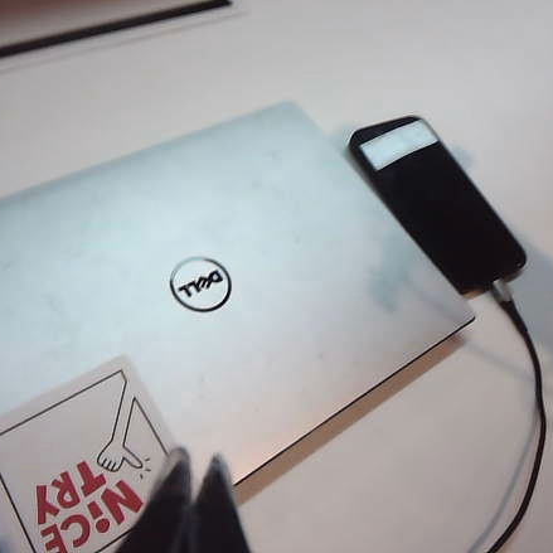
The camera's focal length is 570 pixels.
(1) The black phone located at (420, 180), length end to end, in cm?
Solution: Approximately 16.2 cm.
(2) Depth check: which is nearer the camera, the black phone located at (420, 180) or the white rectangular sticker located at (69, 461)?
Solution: The white rectangular sticker.
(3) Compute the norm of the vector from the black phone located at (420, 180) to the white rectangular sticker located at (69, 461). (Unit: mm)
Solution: Approximately 332 mm.
